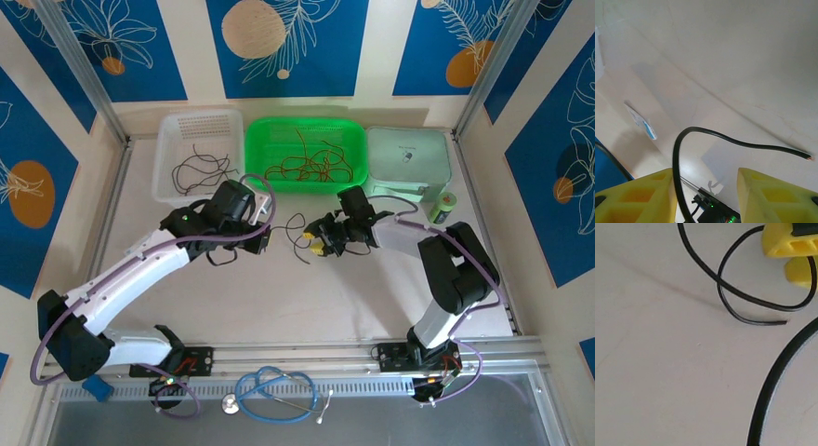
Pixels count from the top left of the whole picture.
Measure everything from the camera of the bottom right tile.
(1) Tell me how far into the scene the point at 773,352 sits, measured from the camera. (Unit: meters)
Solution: Measured from the camera, the point at 773,352 is 0.297m away.
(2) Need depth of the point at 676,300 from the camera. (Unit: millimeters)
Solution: In this image, the depth of the point at 676,300 is roughly 289mm.
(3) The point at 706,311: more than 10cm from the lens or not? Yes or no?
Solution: yes
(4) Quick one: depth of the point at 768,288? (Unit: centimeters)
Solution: The range from the camera to the point at 768,288 is 30.2cm.
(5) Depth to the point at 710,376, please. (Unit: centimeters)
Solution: The point at 710,376 appears at a camera distance of 28.7cm.
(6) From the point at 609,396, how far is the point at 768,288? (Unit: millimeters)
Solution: From the point at 609,396 to the point at 768,288 it is 138mm.
